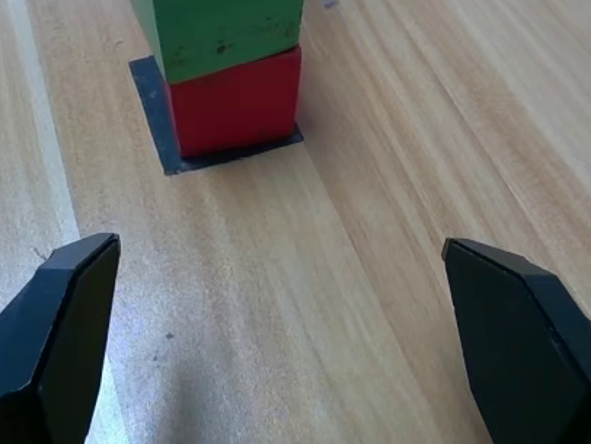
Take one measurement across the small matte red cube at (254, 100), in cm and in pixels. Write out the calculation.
True size ~ 4.1 cm
Edge pixels: (174, 122), (298, 89)
Apparent size = sqrt((298 - 174)**2 + (122 - 89)**2) = 128 px
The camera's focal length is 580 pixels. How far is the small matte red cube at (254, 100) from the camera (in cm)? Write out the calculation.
Distance = focal length * true size / apparent size = 580 * 4.1 / 128 = 18.6 cm
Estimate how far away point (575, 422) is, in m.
0.08
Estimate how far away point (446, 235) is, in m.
0.18
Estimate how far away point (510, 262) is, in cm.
10.8
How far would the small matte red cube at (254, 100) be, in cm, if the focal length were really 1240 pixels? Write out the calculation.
Distance = focal length * true size / apparent size = 1240 * 4.1 / 128 = 39.7 cm
